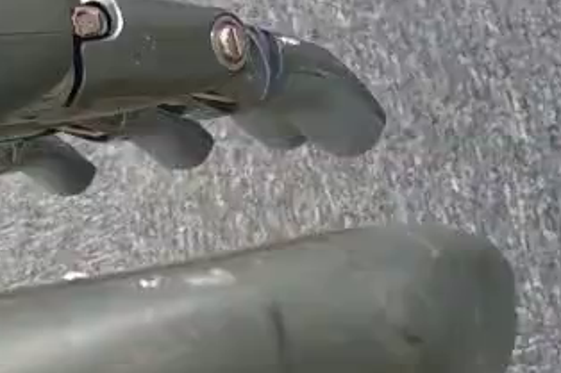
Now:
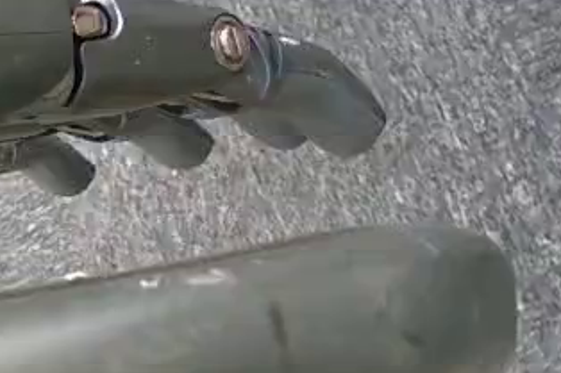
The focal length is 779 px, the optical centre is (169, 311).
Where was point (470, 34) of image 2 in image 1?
[551, 20]
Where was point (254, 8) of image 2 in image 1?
out of view
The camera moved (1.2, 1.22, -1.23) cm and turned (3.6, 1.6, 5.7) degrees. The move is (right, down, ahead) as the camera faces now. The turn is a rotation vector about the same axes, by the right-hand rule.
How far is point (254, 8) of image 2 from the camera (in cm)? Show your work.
Match in image 1: out of view, so can't triangulate
Depth by eye ≈ 82.3 cm
